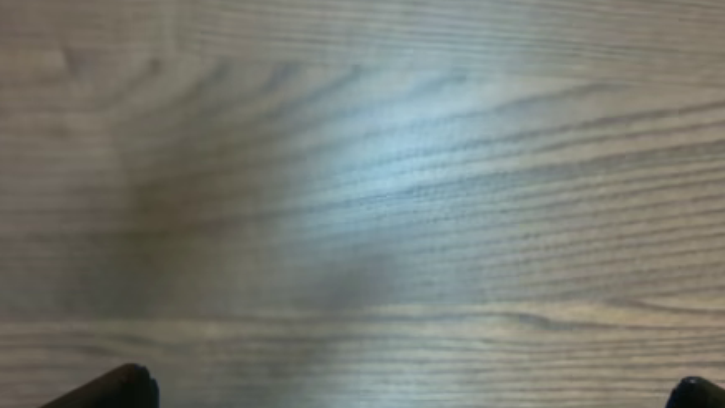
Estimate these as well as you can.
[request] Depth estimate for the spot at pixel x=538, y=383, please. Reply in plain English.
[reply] The spot at pixel x=538, y=383 appears at a camera distance of 28.4 cm.
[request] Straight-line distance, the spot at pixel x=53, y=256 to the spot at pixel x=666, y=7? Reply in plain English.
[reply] Between the spot at pixel x=53, y=256 and the spot at pixel x=666, y=7, the distance is 33.7 cm.
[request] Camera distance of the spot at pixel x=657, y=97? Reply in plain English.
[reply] In camera coordinates, the spot at pixel x=657, y=97 has a depth of 28.5 cm.
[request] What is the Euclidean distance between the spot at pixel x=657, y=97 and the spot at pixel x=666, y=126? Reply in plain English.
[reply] The spot at pixel x=657, y=97 and the spot at pixel x=666, y=126 are 1.7 cm apart.
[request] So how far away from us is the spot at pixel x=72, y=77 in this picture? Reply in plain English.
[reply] From the lens, the spot at pixel x=72, y=77 is about 25.7 cm away.
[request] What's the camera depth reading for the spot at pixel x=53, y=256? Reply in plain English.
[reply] The distance from the camera to the spot at pixel x=53, y=256 is 25.8 cm.
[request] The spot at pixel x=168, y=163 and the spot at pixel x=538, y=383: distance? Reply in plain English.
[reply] The actual distance between the spot at pixel x=168, y=163 and the spot at pixel x=538, y=383 is close to 22.1 cm.
